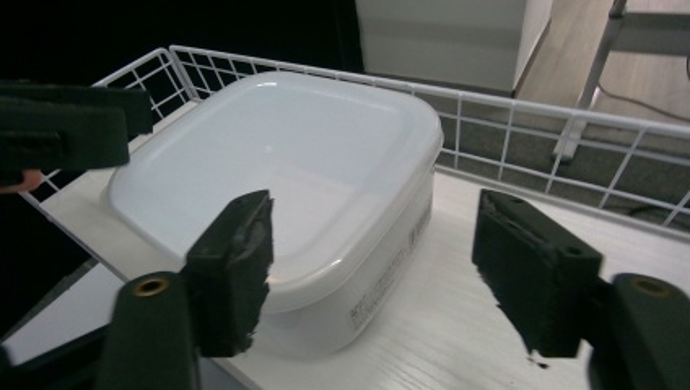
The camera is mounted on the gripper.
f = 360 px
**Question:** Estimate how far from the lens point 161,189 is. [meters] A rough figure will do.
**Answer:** Looks like 0.16 m.

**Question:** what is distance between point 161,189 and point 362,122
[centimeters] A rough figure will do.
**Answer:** My estimate is 10 cm.

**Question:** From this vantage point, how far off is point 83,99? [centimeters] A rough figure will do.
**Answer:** Maybe 17 cm.

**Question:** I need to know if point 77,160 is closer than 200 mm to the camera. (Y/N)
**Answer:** Y

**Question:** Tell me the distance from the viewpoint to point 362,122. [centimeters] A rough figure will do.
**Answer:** It's roughly 17 cm from the lens.

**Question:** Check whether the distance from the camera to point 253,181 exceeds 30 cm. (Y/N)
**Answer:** N

